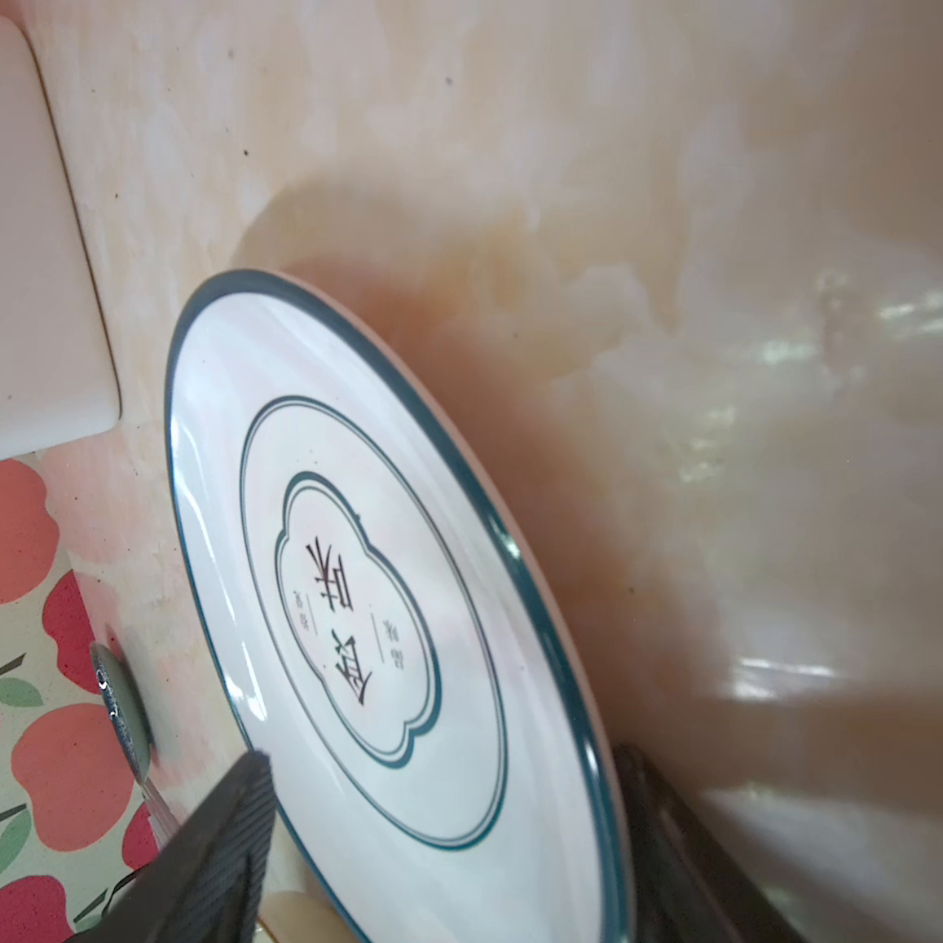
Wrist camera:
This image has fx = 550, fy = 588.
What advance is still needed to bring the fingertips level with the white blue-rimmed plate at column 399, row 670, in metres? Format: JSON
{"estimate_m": 0.029}
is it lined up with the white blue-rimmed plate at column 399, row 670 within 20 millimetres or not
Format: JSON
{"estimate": true}
